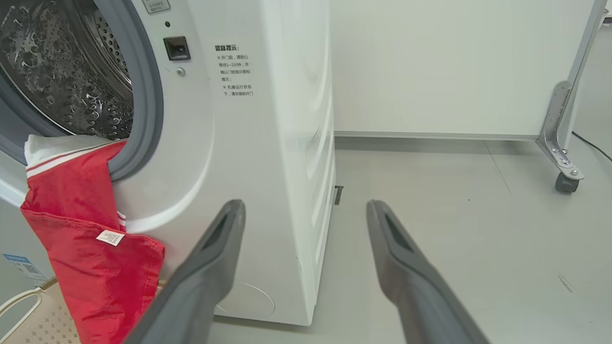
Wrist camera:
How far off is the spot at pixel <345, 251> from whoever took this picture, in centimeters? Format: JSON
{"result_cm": 62.5}
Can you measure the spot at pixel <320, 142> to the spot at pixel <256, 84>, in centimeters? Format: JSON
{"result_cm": 27.2}
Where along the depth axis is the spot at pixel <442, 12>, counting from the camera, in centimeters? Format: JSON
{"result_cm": 74.1}
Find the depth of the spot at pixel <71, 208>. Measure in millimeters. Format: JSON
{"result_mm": 363}
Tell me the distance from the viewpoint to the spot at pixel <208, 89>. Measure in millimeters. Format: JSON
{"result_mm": 288}
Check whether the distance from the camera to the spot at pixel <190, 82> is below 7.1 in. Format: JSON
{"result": false}
